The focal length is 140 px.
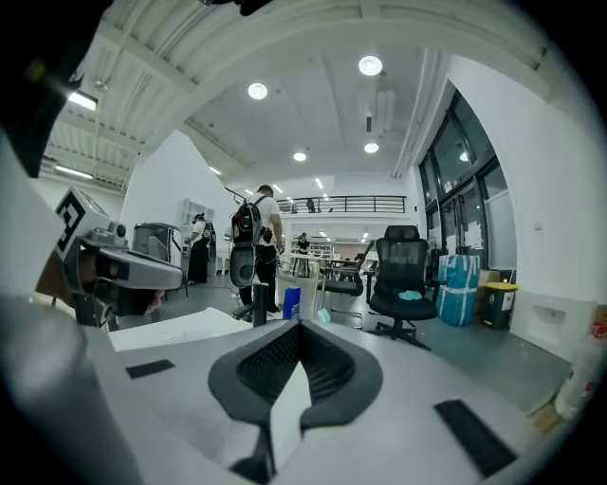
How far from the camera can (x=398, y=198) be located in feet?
16.49

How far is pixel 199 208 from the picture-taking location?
3.04 metres

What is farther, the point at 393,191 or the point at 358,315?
the point at 393,191

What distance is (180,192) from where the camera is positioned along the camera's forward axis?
2.54 metres

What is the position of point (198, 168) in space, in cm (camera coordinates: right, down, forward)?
(-274.2, -211.1, 295.8)

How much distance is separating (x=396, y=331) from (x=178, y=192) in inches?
170.69

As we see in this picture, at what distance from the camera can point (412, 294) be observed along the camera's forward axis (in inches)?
38.20

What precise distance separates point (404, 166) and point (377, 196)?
5.169ft

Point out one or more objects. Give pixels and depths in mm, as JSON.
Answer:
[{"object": "blue bottle", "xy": [291, 302], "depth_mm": 343}]

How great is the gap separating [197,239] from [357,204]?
556.6 centimetres

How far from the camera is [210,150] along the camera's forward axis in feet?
17.07

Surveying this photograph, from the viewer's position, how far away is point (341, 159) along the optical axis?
5493 mm

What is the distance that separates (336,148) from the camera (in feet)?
16.44

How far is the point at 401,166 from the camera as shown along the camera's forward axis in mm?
4374

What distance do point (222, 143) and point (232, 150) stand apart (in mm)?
565

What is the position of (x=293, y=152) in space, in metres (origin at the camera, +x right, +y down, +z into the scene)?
(-0.431, -4.168, 5.467)

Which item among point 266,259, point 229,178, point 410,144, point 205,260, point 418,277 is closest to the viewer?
point 418,277

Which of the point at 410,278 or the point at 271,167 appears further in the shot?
the point at 271,167
